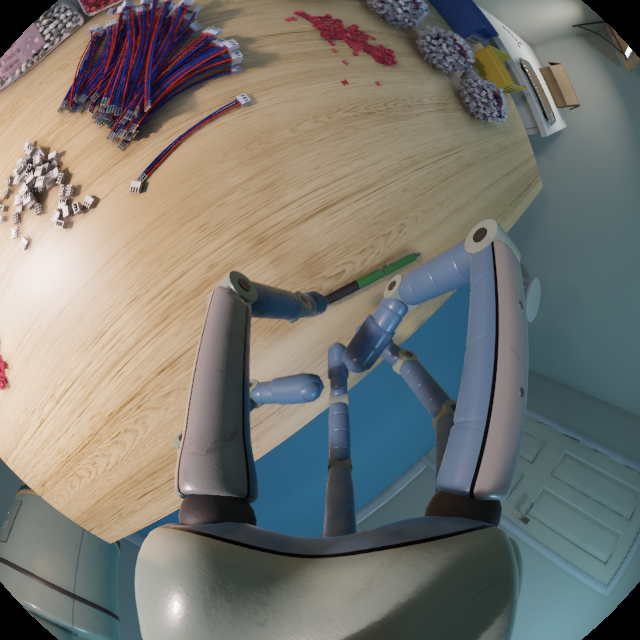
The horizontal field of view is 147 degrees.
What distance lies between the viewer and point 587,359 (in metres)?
1.083

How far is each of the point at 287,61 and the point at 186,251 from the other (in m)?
0.214

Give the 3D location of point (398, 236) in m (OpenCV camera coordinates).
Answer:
(0.082, -0.088, 0.243)

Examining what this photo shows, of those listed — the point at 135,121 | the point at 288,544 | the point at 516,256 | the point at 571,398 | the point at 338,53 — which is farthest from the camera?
the point at 571,398

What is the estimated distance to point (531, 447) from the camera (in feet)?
4.057

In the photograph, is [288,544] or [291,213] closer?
[288,544]

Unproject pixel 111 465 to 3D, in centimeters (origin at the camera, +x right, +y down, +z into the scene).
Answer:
(-21.8, 15.2, 16.3)

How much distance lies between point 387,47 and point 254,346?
413mm

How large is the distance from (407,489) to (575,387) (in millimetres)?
1711

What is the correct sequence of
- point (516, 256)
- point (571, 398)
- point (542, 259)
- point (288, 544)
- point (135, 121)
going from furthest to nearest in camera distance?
point (571, 398)
point (542, 259)
point (135, 121)
point (516, 256)
point (288, 544)

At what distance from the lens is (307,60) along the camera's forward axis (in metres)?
0.155

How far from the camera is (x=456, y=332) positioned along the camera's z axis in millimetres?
1525

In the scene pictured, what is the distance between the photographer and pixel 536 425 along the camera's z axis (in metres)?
1.333

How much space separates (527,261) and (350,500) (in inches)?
75.47

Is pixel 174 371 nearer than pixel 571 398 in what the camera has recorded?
Yes

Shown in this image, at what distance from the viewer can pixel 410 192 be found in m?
0.237

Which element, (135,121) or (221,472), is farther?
(135,121)

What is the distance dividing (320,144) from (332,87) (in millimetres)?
78

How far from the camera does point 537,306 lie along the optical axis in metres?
1.216

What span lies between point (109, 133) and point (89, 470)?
32.3 centimetres

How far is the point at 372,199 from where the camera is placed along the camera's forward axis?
8.69 inches

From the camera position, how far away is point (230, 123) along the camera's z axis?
0.498 feet

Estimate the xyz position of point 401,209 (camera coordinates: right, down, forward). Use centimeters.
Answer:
(8.7, -11.7, 23.7)
